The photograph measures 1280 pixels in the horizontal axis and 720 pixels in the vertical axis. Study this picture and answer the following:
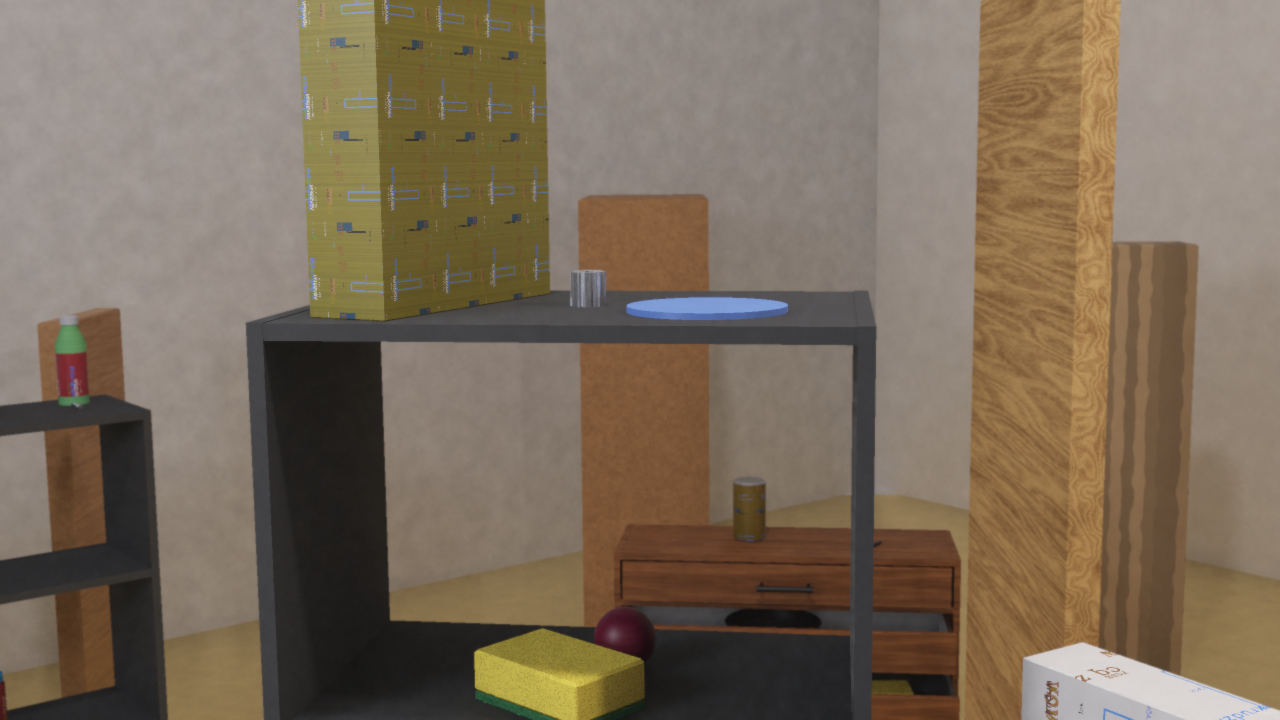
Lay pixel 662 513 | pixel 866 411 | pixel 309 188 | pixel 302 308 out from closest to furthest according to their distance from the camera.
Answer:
pixel 866 411 < pixel 309 188 < pixel 302 308 < pixel 662 513

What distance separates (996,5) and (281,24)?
7.528ft

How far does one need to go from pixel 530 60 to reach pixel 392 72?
0.156m

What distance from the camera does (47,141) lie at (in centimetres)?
355.1

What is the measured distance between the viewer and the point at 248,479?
3.965m

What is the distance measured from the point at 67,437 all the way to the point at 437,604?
5.019 ft

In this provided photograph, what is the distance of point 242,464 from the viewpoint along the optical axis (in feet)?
12.959

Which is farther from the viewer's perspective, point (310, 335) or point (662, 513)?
point (662, 513)

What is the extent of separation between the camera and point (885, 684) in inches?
111.65

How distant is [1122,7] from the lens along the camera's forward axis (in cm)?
454.3

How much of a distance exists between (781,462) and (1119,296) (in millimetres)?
2075

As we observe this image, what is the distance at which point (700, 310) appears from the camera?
875 millimetres

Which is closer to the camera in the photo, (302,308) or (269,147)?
(302,308)

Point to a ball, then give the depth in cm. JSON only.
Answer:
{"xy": [626, 632], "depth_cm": 98.2}

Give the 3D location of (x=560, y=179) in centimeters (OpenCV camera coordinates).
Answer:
(-24.5, -55.6, 450.8)

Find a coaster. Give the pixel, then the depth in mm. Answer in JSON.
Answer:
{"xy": [707, 308], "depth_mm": 886}

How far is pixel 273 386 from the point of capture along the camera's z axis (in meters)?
0.880

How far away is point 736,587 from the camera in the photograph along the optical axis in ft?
9.326

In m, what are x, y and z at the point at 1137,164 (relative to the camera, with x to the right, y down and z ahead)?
(1.548, -0.608, 4.552)
